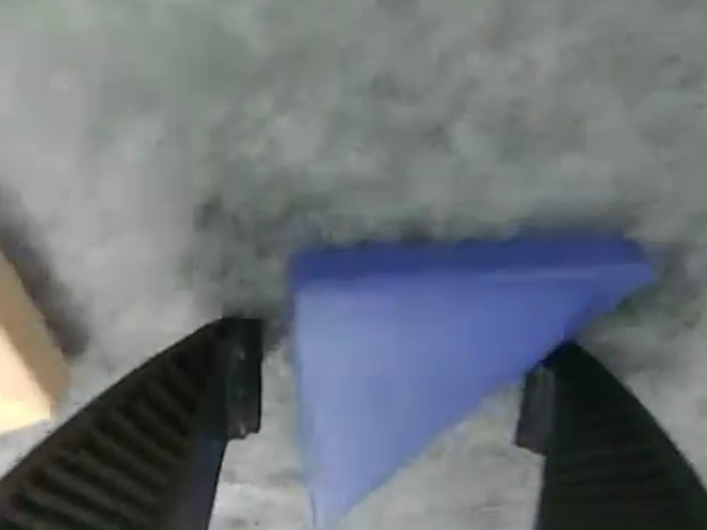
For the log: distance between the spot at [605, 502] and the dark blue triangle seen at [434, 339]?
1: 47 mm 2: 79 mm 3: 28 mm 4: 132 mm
3
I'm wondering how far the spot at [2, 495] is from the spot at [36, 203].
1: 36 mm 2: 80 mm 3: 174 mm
1
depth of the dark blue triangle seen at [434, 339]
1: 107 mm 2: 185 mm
1
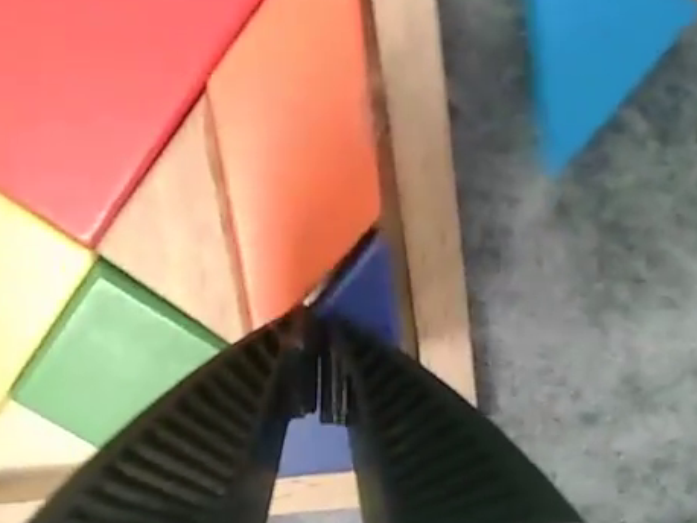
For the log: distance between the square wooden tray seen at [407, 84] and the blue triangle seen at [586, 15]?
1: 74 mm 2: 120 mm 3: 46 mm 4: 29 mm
4
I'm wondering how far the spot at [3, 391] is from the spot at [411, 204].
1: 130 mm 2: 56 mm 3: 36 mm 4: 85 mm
4
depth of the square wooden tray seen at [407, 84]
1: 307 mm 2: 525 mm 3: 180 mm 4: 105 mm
4
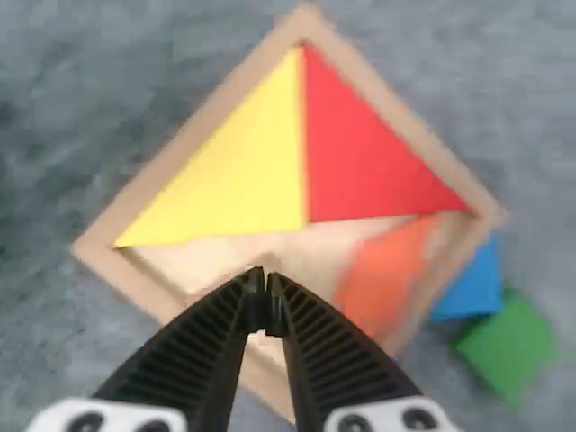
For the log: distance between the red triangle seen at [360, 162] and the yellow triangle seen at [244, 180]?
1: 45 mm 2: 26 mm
1
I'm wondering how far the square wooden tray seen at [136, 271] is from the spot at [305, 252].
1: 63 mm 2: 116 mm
1
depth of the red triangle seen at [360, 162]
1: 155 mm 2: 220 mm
1
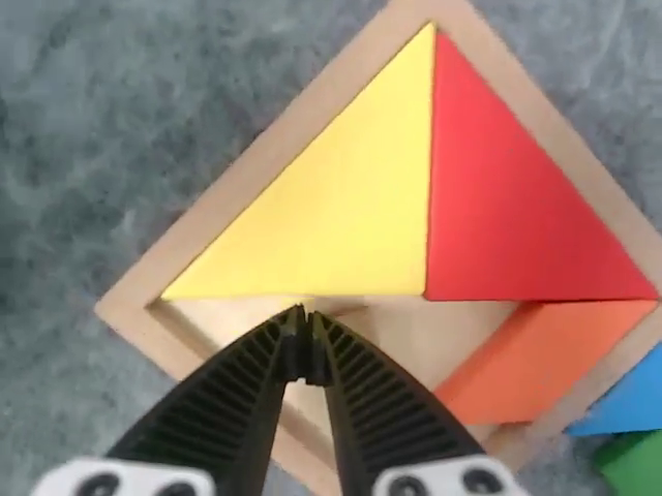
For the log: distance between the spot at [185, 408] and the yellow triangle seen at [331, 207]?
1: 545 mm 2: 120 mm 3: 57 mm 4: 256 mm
3
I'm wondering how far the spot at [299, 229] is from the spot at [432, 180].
36 mm.
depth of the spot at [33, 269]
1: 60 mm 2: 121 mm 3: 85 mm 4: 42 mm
2
